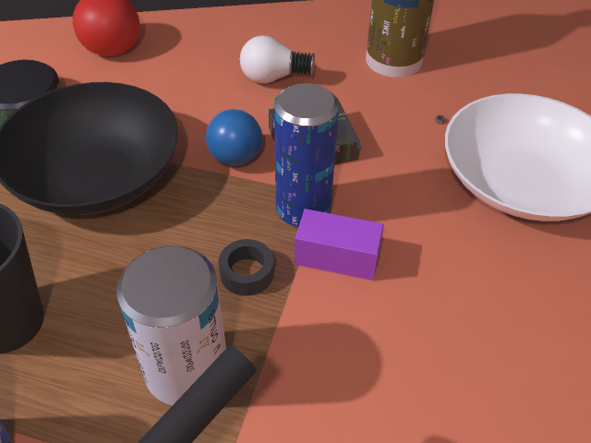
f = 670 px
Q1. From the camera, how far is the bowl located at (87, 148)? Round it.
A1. about 69cm

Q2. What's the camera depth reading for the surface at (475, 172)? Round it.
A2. about 67cm

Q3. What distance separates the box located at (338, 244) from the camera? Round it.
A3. about 57cm

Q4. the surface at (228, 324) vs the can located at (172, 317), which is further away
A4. the surface at (228, 324)

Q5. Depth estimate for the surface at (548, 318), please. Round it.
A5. about 57cm

